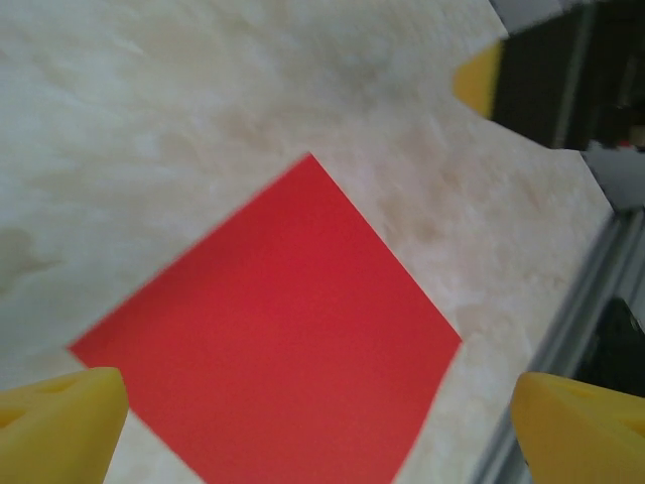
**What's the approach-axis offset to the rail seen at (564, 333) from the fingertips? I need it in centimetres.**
24.4

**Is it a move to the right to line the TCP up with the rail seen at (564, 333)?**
yes

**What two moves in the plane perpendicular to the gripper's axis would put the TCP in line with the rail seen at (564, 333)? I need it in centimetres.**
right: 24.4, down: 17.7

